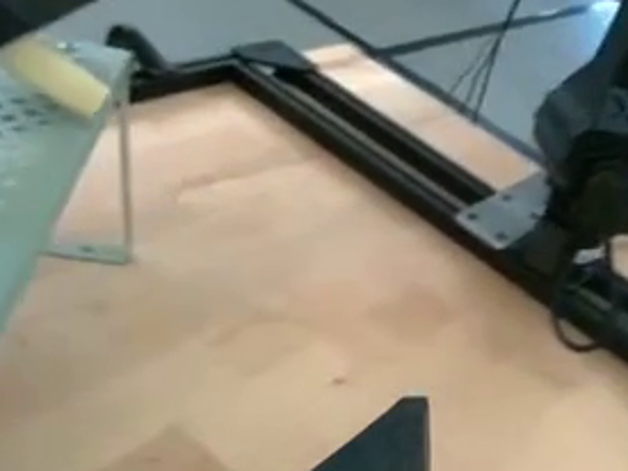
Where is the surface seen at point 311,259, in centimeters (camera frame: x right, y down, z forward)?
(0.1, 1.9, 57.2)

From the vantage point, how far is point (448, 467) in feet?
1.43

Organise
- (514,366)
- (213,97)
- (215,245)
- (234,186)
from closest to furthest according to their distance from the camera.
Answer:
(514,366) → (215,245) → (234,186) → (213,97)

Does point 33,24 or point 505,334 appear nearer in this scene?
point 33,24

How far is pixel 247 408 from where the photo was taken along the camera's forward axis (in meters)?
0.45

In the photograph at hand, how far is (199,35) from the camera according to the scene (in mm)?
2852

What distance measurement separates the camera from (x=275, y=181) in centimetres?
64.3

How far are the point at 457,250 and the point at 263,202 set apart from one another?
0.16m

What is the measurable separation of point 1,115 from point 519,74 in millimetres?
3014

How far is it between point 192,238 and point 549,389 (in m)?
0.28

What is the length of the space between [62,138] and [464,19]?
11.255 feet

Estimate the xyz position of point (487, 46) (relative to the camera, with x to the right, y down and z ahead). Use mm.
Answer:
(789, -853, 3327)

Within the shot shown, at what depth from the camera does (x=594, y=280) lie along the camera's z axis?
1.891ft

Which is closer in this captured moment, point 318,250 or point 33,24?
point 33,24

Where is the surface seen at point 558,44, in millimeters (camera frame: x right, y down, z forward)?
(1187, -932, 3511)

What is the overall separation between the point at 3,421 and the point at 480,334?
307 millimetres

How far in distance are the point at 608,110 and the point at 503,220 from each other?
5.97 inches

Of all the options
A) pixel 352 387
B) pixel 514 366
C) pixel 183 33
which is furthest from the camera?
pixel 183 33

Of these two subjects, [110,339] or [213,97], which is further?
[213,97]

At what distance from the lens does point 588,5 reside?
3.97m

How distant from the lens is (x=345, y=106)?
2.438 feet

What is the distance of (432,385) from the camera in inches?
19.20

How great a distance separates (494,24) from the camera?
358.1cm
